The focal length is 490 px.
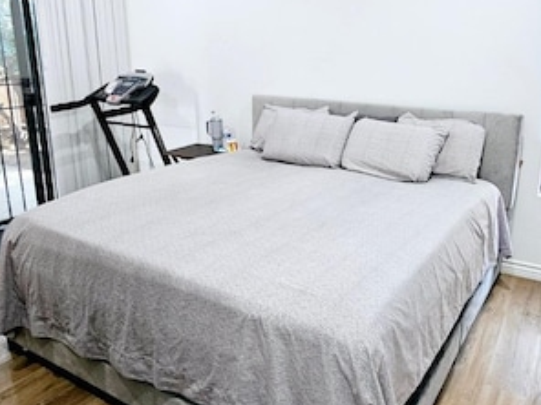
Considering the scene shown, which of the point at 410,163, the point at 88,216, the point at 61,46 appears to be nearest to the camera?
the point at 88,216

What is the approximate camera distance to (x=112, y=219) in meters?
2.15

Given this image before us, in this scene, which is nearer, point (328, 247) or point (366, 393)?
point (366, 393)

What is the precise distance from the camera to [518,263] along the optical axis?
307cm

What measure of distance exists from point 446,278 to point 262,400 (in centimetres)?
85

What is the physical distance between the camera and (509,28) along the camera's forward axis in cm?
275

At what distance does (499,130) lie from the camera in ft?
9.24

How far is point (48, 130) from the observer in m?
4.14

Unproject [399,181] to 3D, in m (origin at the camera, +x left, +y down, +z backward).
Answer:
(-0.75, -0.12, -2.75)

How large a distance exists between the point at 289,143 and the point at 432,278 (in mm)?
1636

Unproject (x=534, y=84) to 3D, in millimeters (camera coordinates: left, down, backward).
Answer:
(-1573, -702, -2749)

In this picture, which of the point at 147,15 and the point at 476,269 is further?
the point at 147,15

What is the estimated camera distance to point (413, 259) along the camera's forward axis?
1.75 m

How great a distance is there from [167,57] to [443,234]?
10.4 ft

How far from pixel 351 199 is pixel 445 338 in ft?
2.69

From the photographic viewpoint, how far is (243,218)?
2189 millimetres

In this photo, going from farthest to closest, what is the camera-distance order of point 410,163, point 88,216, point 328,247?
point 410,163 → point 88,216 → point 328,247

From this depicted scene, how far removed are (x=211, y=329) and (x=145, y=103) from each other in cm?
252

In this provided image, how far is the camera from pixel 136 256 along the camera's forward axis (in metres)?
1.85

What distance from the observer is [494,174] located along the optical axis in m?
2.88

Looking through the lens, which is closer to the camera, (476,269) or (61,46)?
(476,269)

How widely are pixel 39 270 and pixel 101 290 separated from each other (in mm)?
381

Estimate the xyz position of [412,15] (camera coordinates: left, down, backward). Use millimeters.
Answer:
(-920, -1208, -3043)
